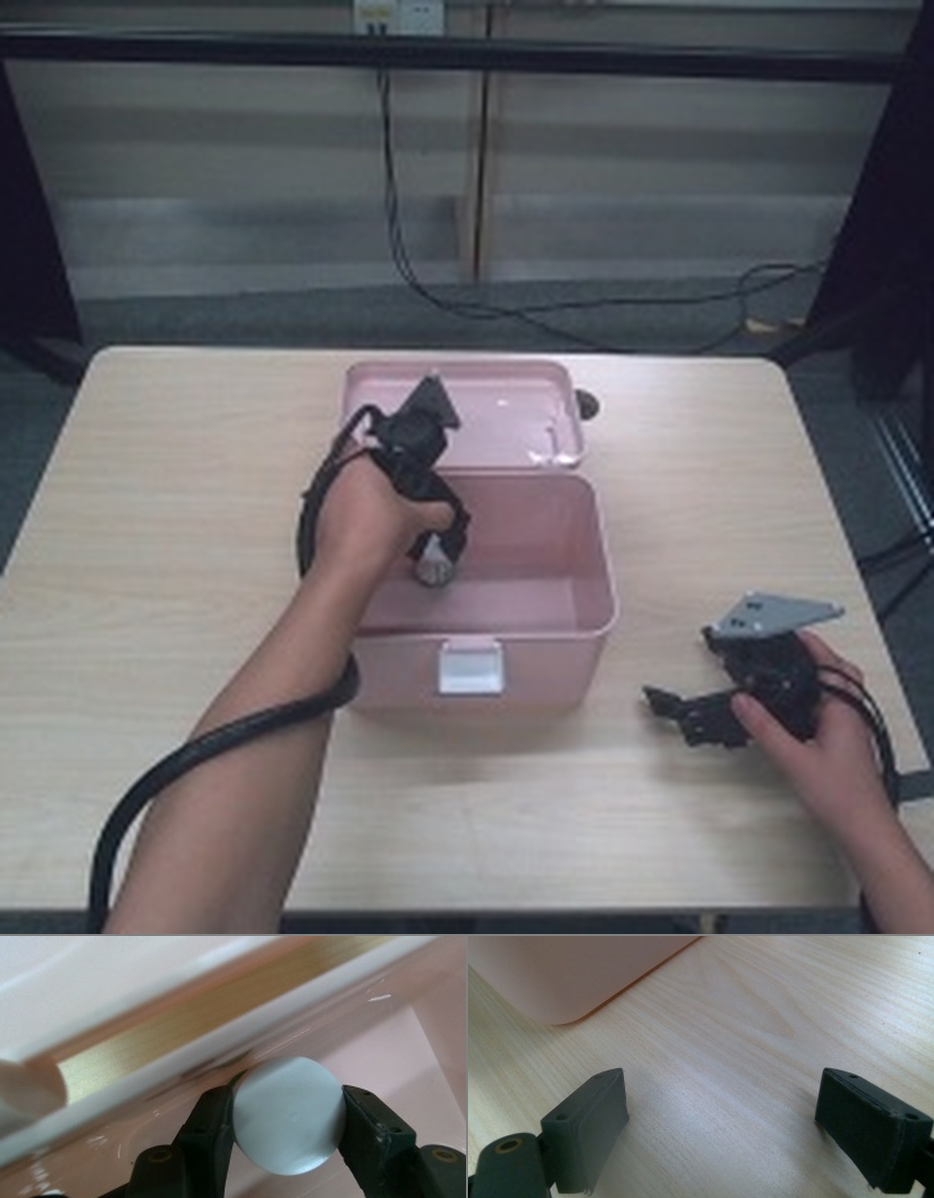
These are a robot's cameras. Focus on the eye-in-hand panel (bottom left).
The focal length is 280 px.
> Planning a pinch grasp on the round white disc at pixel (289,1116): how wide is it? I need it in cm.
3.8
